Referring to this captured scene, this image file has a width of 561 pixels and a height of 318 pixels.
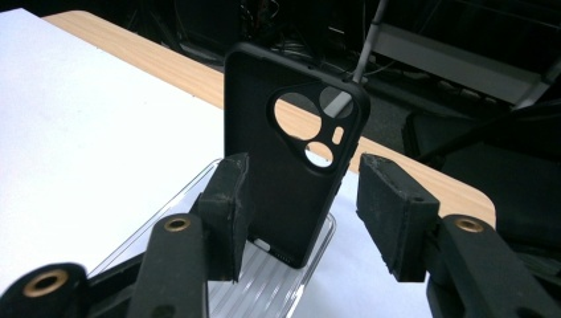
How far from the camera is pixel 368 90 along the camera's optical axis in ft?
5.593

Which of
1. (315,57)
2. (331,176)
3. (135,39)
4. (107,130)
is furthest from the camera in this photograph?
(315,57)

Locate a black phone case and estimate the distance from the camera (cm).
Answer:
(291, 164), 17.3 cm

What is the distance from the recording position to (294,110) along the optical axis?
16.94 inches

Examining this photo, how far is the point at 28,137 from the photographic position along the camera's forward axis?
305mm

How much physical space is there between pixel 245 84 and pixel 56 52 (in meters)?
0.435

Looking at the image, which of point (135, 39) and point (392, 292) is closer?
point (392, 292)

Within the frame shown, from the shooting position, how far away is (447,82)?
1787 mm

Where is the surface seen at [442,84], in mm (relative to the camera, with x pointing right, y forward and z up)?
(1028, 1808, 470)

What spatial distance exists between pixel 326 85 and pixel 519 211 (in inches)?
24.74

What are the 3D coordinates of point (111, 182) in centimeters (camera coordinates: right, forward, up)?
(-16.3, 27.8, -2.3)

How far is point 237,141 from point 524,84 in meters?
1.563

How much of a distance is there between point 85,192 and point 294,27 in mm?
1880

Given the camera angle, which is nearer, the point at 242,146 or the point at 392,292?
the point at 242,146

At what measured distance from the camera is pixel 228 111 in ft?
0.547

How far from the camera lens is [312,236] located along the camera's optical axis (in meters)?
0.200

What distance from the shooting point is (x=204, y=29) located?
160.4 cm

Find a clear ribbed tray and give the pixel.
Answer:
(265, 292)

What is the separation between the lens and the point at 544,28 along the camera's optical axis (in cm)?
117.1
